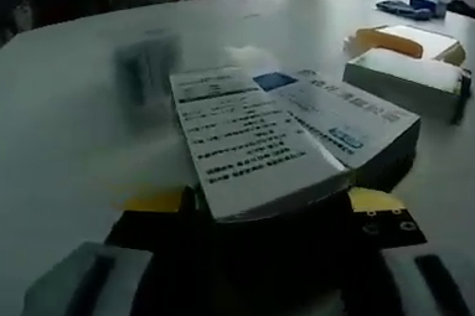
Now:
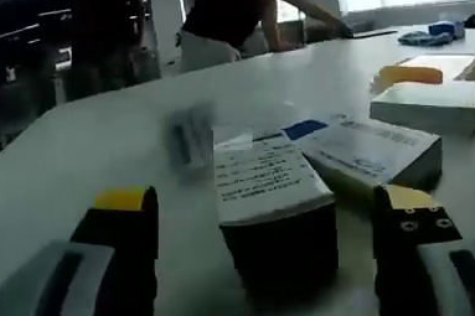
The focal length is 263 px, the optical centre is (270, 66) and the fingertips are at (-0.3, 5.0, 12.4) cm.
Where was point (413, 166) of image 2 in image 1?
[393, 146]
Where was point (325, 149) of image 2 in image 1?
[295, 110]
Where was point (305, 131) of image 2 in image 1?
[273, 85]
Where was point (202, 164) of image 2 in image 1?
[157, 106]
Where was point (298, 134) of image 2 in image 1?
[266, 86]
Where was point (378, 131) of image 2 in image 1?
[354, 99]
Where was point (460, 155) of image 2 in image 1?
[437, 137]
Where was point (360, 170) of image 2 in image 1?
[334, 143]
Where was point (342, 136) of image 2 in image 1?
[314, 98]
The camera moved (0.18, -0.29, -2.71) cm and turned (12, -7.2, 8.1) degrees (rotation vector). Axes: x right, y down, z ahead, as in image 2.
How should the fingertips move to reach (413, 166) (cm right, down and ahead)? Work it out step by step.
Same point in image 1: (393, 146)
Lens distortion: too large to triangulate
Estimated depth ≈ 14.0 cm
Right of the camera ≈ 9.1 cm
Down from the camera ≈ 6.3 cm
Offset = (right, down, depth) - fingertips = (9.1, 6.3, 14.0) - (-0.3, 5.0, 12.4) = (9.4, 1.3, 1.6) cm
Between the fingers? no
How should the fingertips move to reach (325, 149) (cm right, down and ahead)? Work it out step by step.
Same point in image 1: (295, 110)
Lens distortion: too large to triangulate
Estimated depth ≈ 18.4 cm
Right of the camera ≈ 4.1 cm
Down from the camera ≈ 6.1 cm
Offset = (right, down, depth) - fingertips = (4.1, 6.1, 18.4) - (-0.3, 5.0, 12.4) = (4.4, 1.1, 6.0) cm
Between the fingers? no
